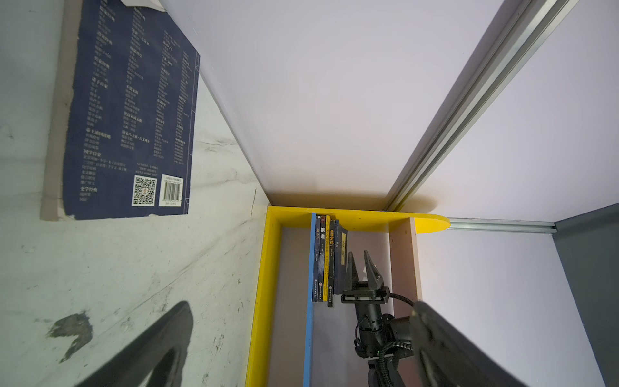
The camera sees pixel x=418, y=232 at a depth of 74.7 centimeters.
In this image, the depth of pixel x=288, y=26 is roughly 26.8 centimeters.
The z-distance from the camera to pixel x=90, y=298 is 16.3 centimeters.
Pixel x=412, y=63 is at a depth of 29.3 centimeters.
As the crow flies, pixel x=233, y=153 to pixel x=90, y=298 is 27.5 centimeters.
